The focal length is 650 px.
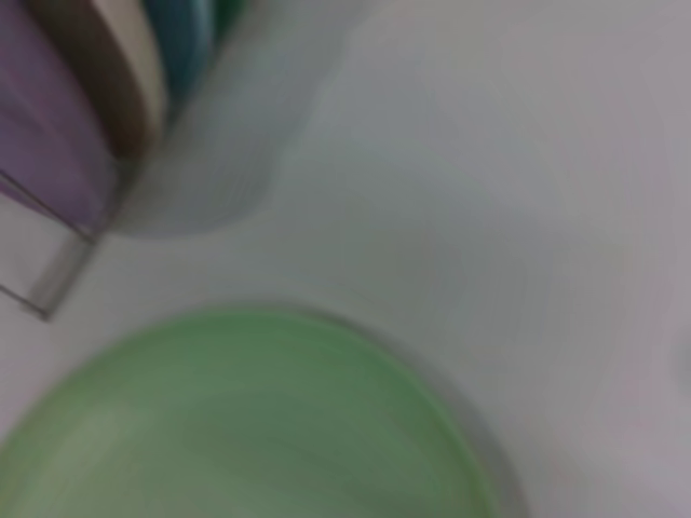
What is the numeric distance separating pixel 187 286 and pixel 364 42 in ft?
0.47

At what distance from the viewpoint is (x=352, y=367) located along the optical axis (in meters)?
0.24

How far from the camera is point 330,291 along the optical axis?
260 millimetres

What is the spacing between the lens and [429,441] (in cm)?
22.5

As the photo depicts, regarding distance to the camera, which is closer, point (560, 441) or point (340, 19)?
point (560, 441)

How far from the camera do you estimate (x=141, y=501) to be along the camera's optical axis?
23.7 centimetres

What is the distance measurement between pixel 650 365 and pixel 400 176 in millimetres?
120

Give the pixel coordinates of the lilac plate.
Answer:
(49, 141)

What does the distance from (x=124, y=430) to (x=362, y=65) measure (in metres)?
0.19

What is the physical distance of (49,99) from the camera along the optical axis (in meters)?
0.20

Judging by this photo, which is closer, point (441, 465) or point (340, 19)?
point (441, 465)

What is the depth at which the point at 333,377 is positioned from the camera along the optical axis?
241 mm

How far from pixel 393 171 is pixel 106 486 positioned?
0.544ft

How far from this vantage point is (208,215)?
288mm

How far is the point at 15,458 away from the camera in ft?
0.83

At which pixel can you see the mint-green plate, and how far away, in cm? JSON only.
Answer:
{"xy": [239, 422], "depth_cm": 24.0}

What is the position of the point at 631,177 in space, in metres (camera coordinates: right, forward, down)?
(0.107, 0.255, -0.032)

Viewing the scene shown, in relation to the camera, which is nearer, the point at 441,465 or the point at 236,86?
the point at 441,465

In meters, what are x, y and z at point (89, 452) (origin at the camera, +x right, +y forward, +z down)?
(-0.099, 0.248, 0.072)
